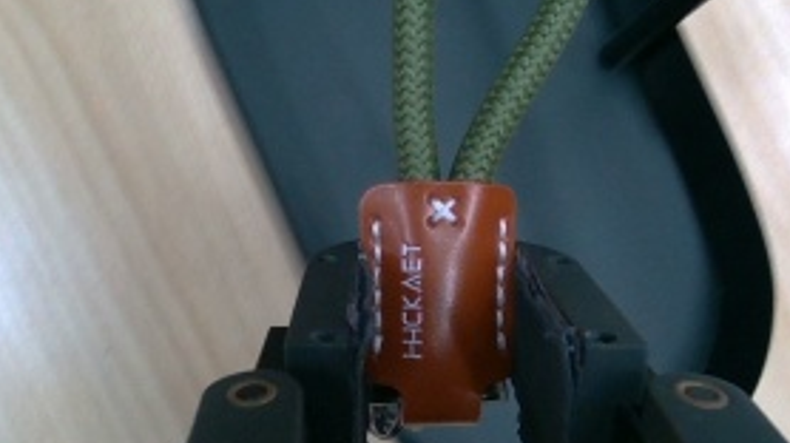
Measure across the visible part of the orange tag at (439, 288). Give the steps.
Physical size ≈ 3.6 cm
Opposite edges: (439, 183), (439, 421)
Apparent size = 421 - 183 = 238 px
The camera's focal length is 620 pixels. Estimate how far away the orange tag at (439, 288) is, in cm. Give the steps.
Distance from the camera = focal length * physical size / apparent size = 620 * 3.6 / 238 = 9.4 cm
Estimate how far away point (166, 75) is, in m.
0.234
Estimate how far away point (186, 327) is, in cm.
23.1
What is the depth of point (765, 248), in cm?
21.3
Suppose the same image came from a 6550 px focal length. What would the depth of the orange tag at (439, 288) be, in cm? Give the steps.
Distance from the camera = focal length * physical size / apparent size = 6550 * 3.6 / 238 = 99.1 cm
